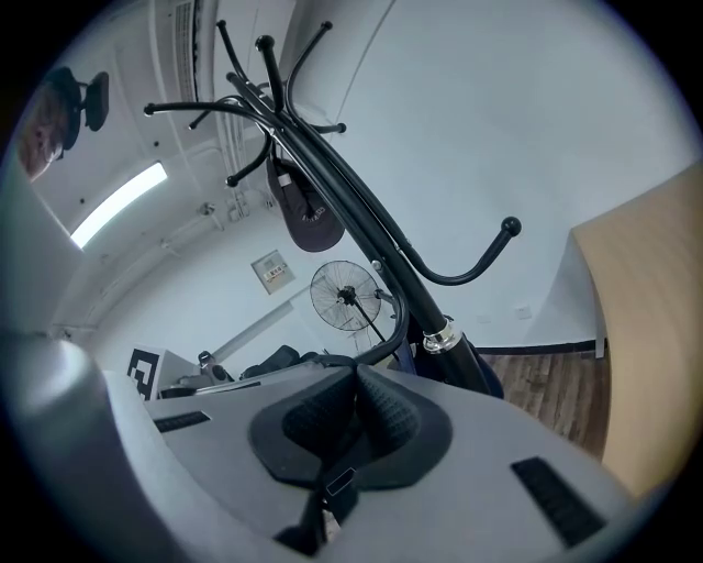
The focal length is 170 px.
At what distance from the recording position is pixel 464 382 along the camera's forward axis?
186 mm

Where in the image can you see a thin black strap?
(335, 484)

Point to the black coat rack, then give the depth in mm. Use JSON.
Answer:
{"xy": [352, 208], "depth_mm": 180}

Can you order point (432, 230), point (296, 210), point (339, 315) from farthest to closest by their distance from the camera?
1. point (339, 315)
2. point (432, 230)
3. point (296, 210)

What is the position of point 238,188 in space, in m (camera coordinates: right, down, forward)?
(-1.803, -1.495, 2.131)

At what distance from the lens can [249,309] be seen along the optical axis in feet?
7.474

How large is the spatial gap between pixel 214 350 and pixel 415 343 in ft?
9.238

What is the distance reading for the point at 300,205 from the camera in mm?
414

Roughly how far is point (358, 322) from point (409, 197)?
4.651 feet

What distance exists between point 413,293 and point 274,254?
113.50 inches

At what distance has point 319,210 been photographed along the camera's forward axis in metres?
0.429

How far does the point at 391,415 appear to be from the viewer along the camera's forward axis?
0.068 m

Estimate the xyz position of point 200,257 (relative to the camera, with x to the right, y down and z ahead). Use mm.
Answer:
(-2504, -415, 2164)

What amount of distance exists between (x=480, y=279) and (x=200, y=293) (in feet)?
11.069

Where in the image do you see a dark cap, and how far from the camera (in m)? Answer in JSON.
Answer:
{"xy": [311, 224], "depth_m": 0.408}

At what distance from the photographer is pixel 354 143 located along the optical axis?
45.82 inches

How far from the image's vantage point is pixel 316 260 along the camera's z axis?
290.3cm

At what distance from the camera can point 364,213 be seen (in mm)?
179

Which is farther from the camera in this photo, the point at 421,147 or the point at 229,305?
the point at 229,305

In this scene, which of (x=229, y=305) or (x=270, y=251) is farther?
(x=270, y=251)
